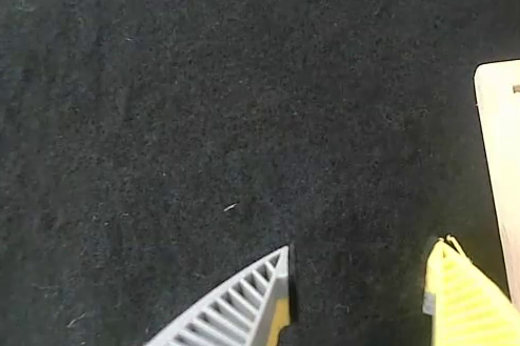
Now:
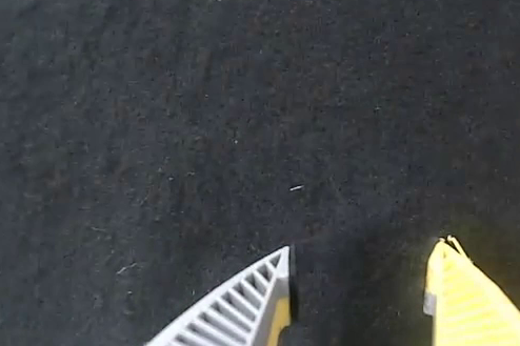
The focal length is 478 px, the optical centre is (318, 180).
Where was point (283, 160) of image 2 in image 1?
[213, 183]
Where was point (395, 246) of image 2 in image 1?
[333, 245]
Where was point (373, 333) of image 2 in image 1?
[324, 335]
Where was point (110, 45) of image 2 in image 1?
[31, 106]
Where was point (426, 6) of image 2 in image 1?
[328, 4]
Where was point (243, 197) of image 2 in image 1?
[179, 227]
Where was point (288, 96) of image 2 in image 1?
[209, 119]
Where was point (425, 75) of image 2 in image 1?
[337, 71]
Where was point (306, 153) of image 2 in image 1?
[234, 171]
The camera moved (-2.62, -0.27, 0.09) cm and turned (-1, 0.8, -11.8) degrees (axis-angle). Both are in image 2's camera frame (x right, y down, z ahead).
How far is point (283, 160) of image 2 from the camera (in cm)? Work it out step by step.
Same point in image 1: (213, 183)
Lens distortion: small
With the camera's turn undone = (213, 183) rotated by (1, -0.8, 11.8) degrees = (208, 152)
Parallax in x = 208 − 283 = -75 px
Pixels from centre = 208 − 318 = -110 px
Depth = (focal length × move right − pixels from centre × move ahead) ÷ parallax = (478 × (-2.62) − (-110) × 0.09) ÷ (-75) = (-1252.36 − (-9.9)) ÷ (-75) = -1242.46 ÷ (-75) = 16.6 cm
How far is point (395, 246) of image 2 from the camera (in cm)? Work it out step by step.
Same point in image 1: (333, 245)
Lens distortion: small
With the camera's turn undone = (333, 245) rotated by (1, -0.8, 11.8) degrees = (314, 238)
Parallax in x = 314 − 395 = -81 px
Pixels from centre = 314 − 318 = -4 px
Depth = (focal length × move right − pixels from centre × move ahead) ÷ parallax = (478 × (-2.62) − (-4) × 0.09) ÷ (-81) = (-1252.36 − (-0.36)) ÷ (-81) = -1252 ÷ (-81) = 15.5 cm
